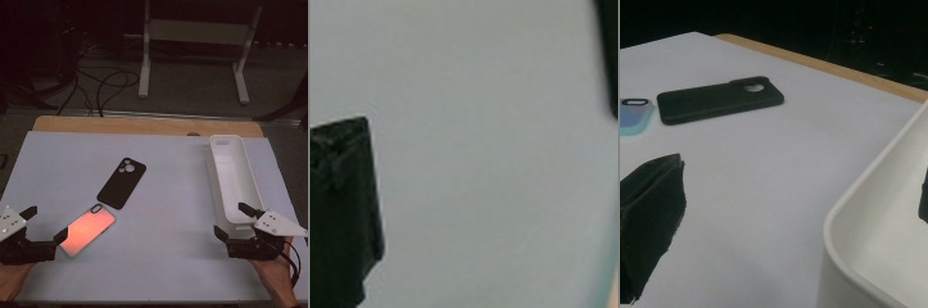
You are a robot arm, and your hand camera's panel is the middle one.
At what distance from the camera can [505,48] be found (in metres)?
0.304

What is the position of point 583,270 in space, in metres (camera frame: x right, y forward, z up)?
(0.041, 0.208, -0.041)

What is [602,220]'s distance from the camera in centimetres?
22.2

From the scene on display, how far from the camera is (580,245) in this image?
21.5cm

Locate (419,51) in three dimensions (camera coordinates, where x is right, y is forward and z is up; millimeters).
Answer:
(-20, 307, 50)

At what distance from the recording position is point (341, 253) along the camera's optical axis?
0.283 ft

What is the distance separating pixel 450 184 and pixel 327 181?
0.161 meters

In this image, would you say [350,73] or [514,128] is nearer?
[514,128]

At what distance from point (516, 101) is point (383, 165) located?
6.4cm

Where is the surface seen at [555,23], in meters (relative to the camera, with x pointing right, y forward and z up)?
(0.048, 0.316, 0.069)

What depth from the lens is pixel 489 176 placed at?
24.4 cm

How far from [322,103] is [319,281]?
0.211 meters

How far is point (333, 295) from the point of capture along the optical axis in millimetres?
85

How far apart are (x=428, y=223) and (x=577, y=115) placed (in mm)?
82

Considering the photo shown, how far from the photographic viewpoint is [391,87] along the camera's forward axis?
289 mm

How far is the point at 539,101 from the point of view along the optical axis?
0.274 m

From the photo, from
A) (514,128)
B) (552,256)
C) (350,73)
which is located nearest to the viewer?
(552,256)

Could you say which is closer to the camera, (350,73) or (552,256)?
(552,256)

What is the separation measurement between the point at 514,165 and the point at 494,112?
0.033m

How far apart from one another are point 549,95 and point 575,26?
0.193 feet

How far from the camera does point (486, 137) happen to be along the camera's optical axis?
0.854ft

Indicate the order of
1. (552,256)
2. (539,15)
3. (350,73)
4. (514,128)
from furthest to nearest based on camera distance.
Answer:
(539,15) → (350,73) → (514,128) → (552,256)

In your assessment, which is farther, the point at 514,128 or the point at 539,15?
the point at 539,15
